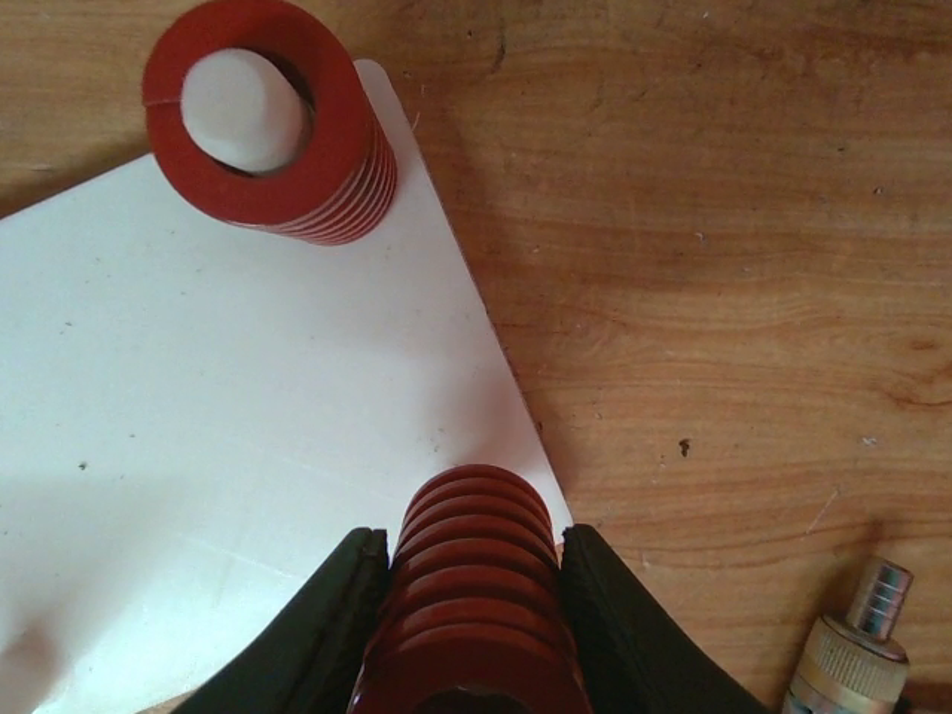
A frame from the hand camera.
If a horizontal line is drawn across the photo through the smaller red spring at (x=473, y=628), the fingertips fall above it.
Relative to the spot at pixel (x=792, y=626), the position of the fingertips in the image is higher.
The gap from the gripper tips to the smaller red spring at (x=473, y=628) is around 22 mm.
